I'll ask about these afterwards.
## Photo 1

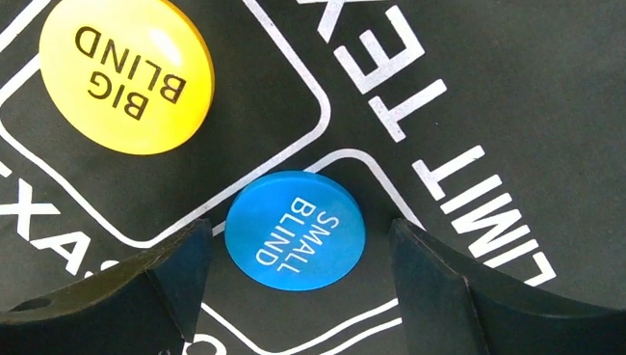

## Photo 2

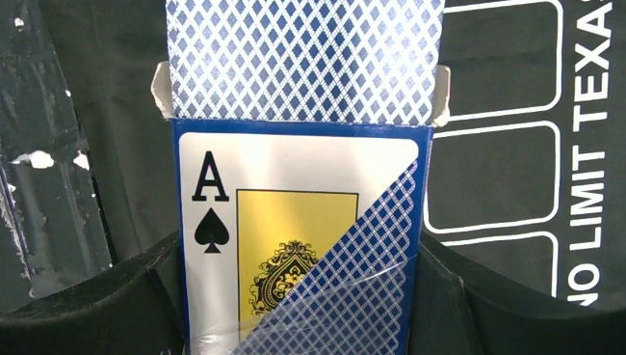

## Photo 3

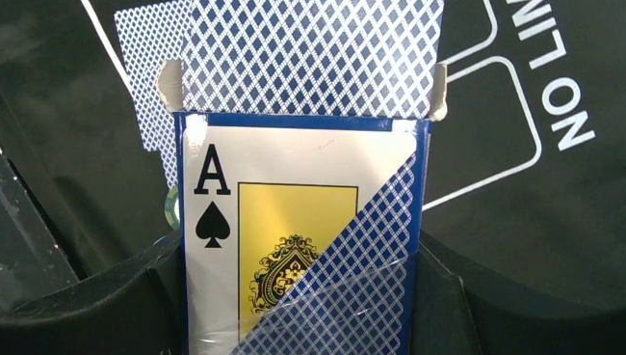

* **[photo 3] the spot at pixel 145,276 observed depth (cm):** 9.7
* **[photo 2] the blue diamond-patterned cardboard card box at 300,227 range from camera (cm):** 10.9
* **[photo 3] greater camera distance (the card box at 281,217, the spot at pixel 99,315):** card box at 281,217
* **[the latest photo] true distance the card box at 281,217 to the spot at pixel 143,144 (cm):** 19.2
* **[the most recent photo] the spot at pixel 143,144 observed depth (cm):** 26.8
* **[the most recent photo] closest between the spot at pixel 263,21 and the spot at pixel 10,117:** spot at pixel 263,21
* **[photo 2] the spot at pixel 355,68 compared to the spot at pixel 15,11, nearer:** spot at pixel 355,68
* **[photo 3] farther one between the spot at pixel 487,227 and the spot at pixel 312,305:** spot at pixel 487,227
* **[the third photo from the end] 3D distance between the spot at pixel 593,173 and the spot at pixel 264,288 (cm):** 12.6
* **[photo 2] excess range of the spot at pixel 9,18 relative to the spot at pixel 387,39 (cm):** 16.6
